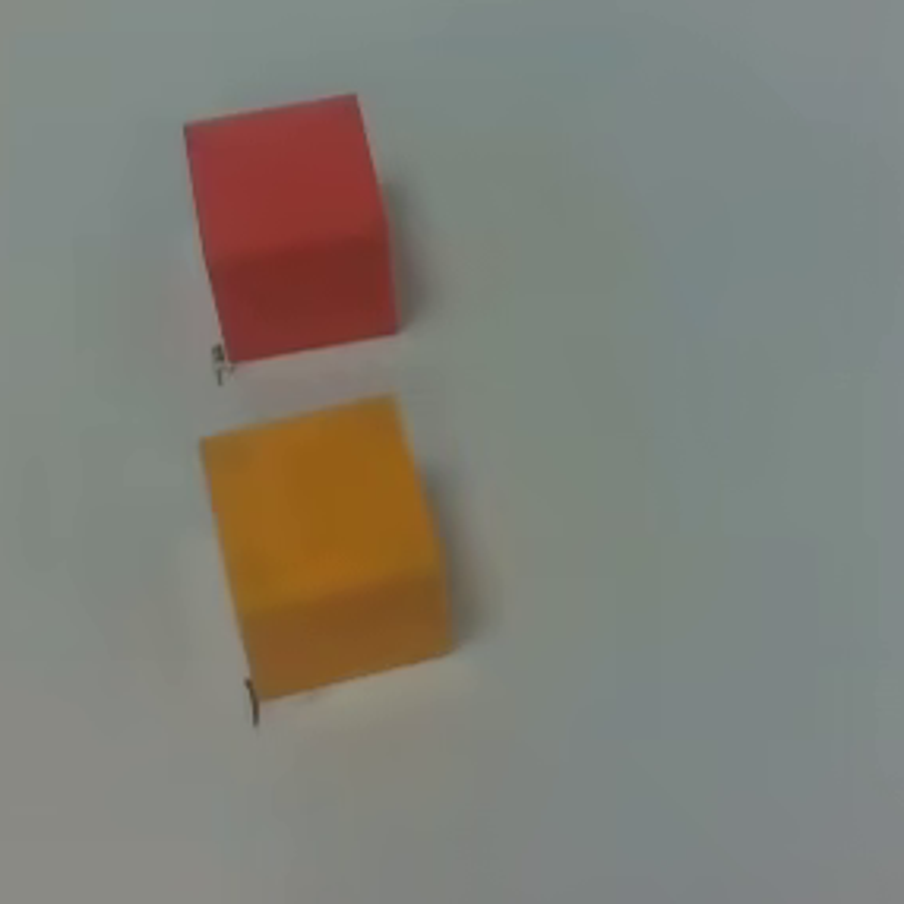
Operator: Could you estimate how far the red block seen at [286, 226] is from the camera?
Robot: approximately 0.416 metres
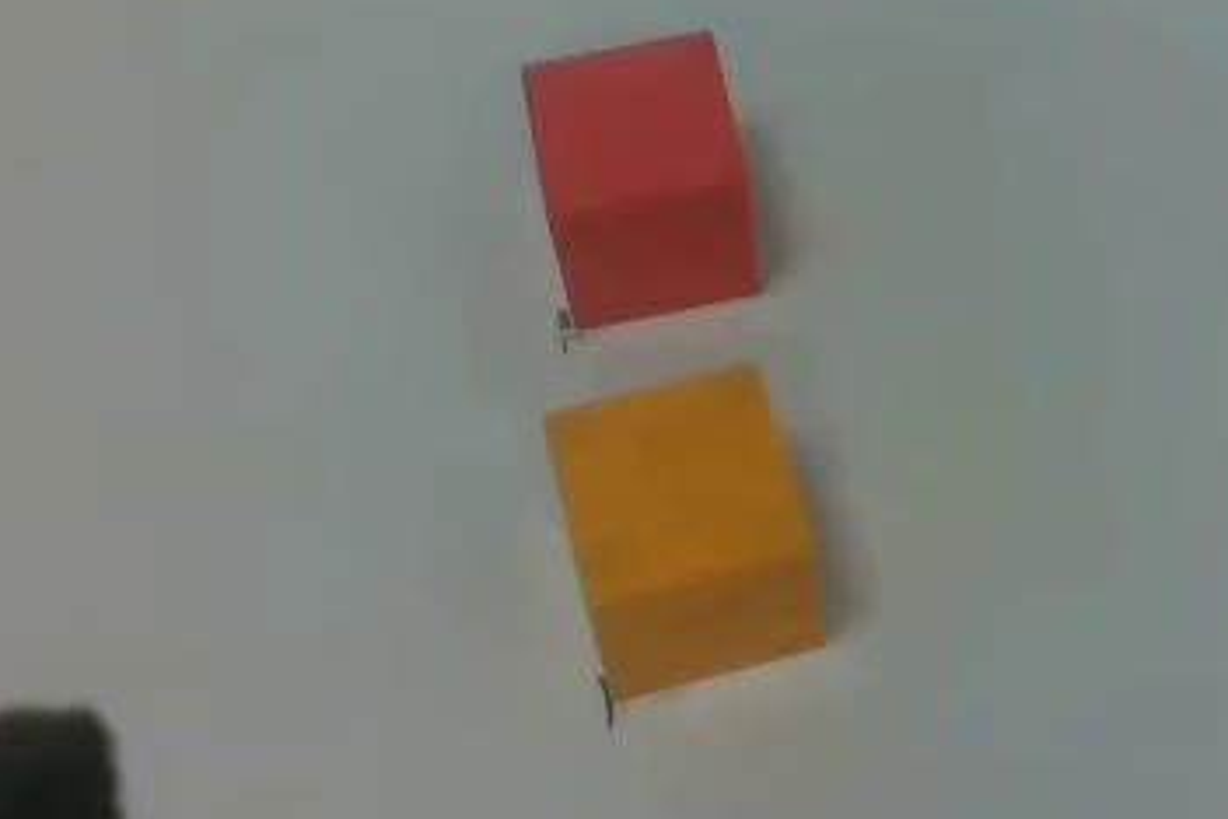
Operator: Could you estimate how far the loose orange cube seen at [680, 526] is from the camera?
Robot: approximately 0.372 metres
